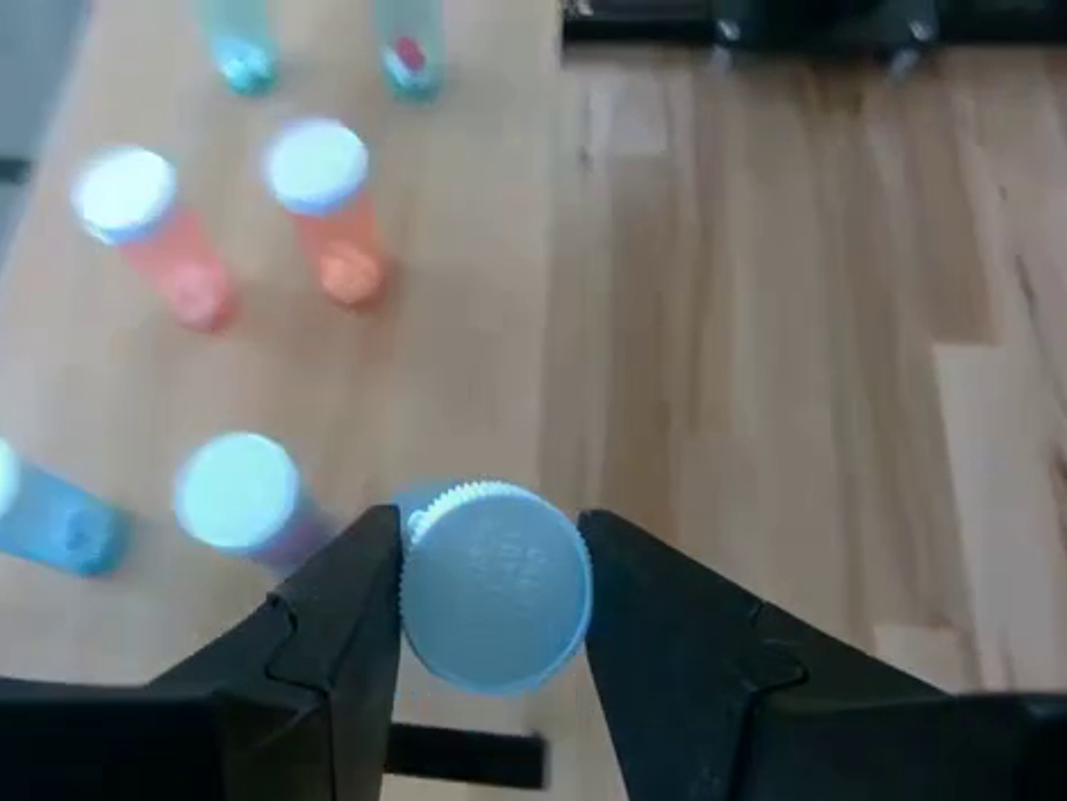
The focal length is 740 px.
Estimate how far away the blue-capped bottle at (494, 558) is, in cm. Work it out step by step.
Physical size ~ 2.6 cm
Edges: (492, 480), (500, 691)
Size in the image = sqrt((500 - 492)**2 + (691 - 480)**2) = 211 px
Depth = focal length * physical size / size in the image = 740 * 2.6 / 211 = 9.1 cm
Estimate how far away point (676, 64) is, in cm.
45.2
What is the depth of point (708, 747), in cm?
6.8
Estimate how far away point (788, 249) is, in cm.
40.1
